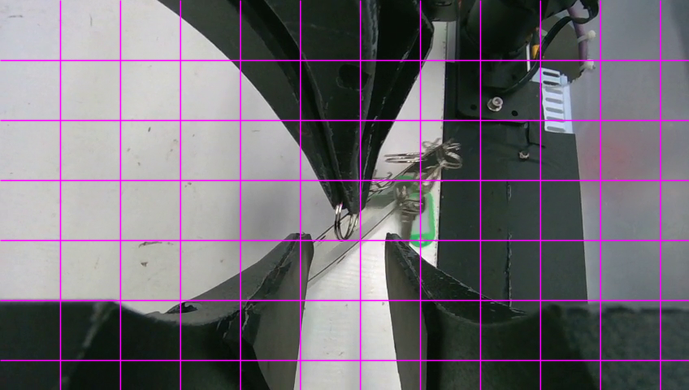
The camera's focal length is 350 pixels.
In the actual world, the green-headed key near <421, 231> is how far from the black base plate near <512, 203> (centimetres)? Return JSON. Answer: {"estimate_cm": 8.8}
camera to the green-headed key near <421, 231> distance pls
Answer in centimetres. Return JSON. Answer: {"estimate_cm": 29.8}
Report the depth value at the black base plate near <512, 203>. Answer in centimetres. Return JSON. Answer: {"estimate_cm": 31.2}
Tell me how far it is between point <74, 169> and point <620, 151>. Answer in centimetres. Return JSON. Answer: {"estimate_cm": 49.2}
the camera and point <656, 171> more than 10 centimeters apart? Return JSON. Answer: {"estimate": true}
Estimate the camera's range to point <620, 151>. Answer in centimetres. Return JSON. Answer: {"estimate_cm": 33.5}
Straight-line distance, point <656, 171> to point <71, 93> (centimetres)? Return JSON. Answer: {"estimate_cm": 54.5}
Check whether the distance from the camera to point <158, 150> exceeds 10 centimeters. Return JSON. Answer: {"estimate": true}
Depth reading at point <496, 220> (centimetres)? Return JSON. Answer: {"estimate_cm": 30.6}
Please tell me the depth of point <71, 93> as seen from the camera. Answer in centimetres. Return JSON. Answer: {"estimate_cm": 30.9}
